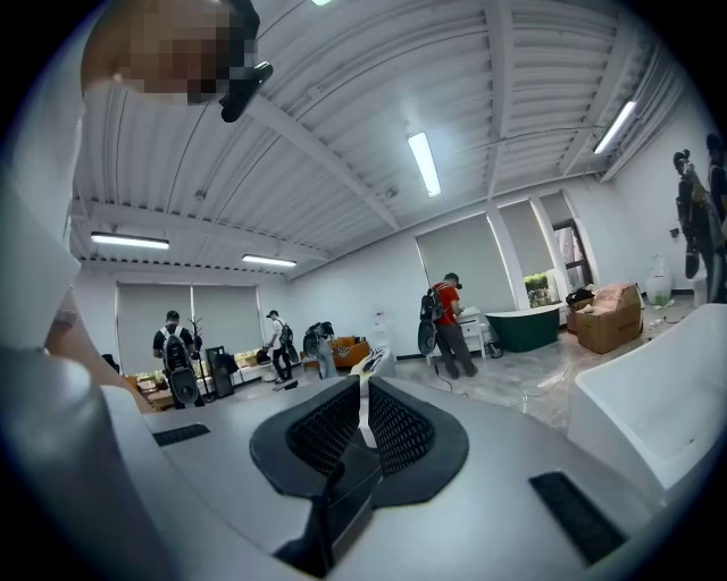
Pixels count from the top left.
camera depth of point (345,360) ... 3.28 m
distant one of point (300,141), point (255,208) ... point (255,208)
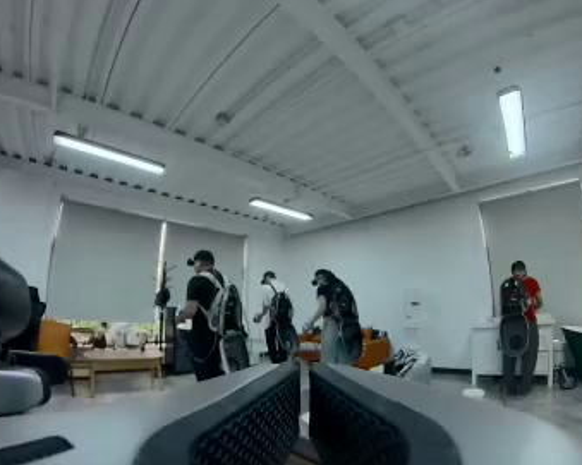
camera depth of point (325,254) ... 4.89 m
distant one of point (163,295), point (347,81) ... point (163,295)
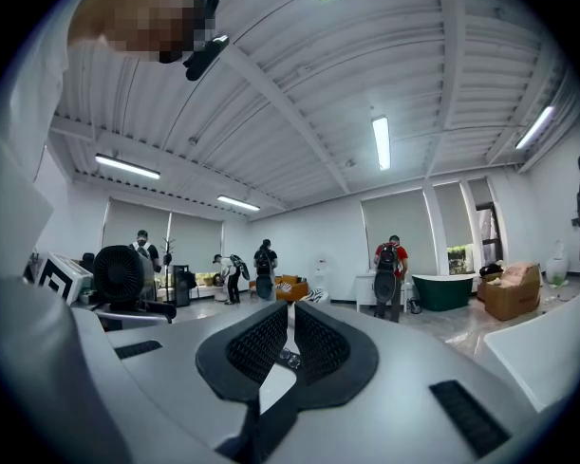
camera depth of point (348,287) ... 3.05 m
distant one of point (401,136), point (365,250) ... point (365,250)
